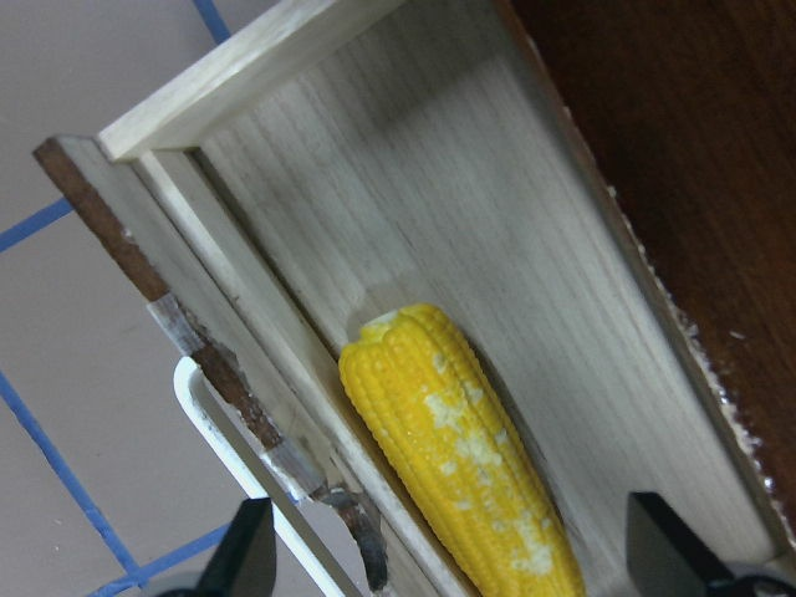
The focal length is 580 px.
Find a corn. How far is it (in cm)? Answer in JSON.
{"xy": [418, 388], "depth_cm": 20.6}
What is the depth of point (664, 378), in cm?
25.3
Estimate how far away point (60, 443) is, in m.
0.387
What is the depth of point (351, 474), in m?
0.219
